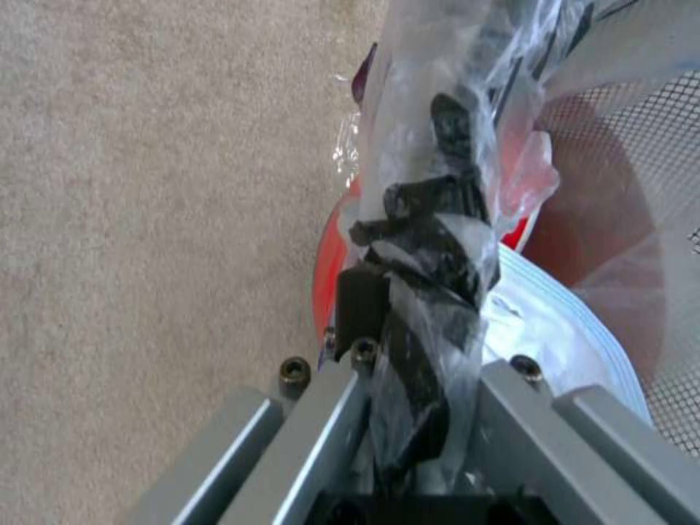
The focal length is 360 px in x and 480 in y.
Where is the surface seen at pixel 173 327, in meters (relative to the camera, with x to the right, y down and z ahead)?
(-0.172, 0.048, 0.348)

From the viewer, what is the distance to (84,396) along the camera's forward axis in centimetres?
31.9

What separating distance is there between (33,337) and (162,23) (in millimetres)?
270

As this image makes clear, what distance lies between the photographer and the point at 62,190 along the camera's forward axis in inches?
13.31

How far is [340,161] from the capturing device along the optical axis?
43.0cm

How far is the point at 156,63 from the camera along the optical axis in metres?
0.38

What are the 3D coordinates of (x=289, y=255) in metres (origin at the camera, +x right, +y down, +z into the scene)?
(-0.065, -0.005, 0.394)

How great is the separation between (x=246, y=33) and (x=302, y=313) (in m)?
0.26

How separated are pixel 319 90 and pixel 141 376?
0.30m

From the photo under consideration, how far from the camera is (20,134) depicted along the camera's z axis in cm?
33.5

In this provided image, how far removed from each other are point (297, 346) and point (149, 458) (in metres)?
0.16

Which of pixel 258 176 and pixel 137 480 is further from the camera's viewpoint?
pixel 258 176

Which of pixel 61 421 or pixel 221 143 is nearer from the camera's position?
pixel 61 421

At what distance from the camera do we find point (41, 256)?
325mm

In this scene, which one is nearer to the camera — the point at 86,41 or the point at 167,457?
the point at 167,457

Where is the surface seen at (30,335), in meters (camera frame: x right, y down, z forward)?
(-0.283, 0.049, 0.314)

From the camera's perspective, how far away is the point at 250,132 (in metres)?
0.40

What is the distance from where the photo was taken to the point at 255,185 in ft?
1.29

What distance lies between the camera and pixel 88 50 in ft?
1.20

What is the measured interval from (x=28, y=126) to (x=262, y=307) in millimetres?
256

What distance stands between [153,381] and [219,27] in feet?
0.98
